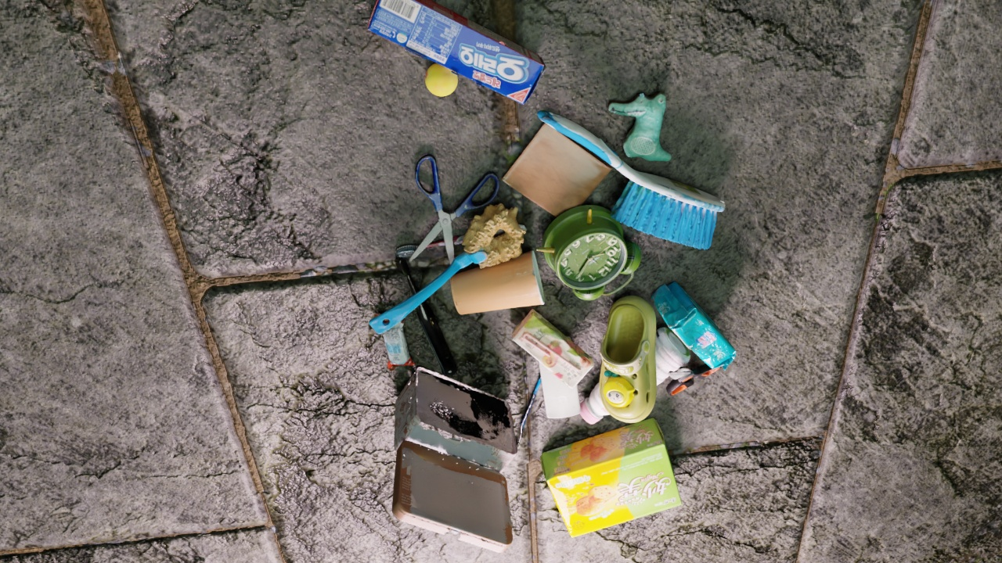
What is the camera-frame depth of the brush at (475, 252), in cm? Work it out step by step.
Edges: (369, 321), (525, 232)
True size parallel to the image plane ≈ 24.2 cm
Size in pixels = √((525 - 369)² + (321 - 232)²) = 180 px
Focal length ≈ 720 px
Distance = focal length × true size / size in pixels = 720 × 24.2 / 180 = 96.8 cm
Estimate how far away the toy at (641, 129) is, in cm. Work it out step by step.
Edges: (643, 93), (643, 159)
True size parallel to the image plane ≈ 8.6 cm
Size in pixels = 159 - 93 = 66 px
Distance = focal length × true size / size in pixels = 720 × 8.6 / 66 = 93.8 cm
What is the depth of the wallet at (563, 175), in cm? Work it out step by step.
Edges: (523, 150), (588, 197)
True size parallel to the image plane ≈ 10.9 cm
Size in pixels = √((588 - 523)² + (197 - 150)²) = 80 px
Distance = focal length × true size / size in pixels = 720 × 10.9 / 80 = 98.1 cm
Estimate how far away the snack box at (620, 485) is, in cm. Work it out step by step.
Edges: (552, 495), (670, 460)
True size parallel to the image plane ≈ 21.2 cm
Size in pixels = √((670 - 552)² + (495 - 460)²) = 123 px
Distance = focal length × true size / size in pixels = 720 × 21.2 / 123 = 124.1 cm
